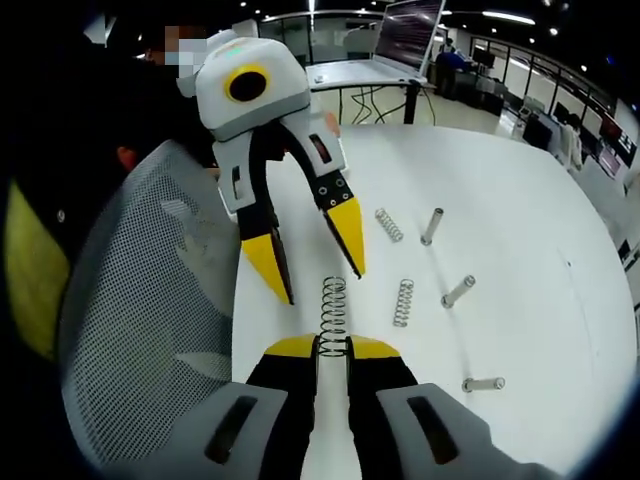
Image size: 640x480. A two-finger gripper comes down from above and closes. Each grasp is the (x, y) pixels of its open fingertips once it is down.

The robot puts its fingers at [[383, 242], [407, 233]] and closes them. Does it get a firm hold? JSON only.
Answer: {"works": false, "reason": "slips"}

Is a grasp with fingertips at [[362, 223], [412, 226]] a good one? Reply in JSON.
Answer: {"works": false, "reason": "blocked"}

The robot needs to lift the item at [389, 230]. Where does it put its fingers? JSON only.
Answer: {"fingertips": [[373, 232], [401, 219]]}

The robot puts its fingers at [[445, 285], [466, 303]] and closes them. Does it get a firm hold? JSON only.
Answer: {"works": true}

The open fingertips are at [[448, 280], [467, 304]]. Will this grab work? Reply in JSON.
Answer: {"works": true}

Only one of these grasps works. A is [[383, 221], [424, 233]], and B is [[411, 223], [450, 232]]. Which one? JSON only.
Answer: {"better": "B", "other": "finger_hits_object"}

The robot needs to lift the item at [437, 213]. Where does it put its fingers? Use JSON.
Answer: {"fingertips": [[413, 224], [448, 231]]}

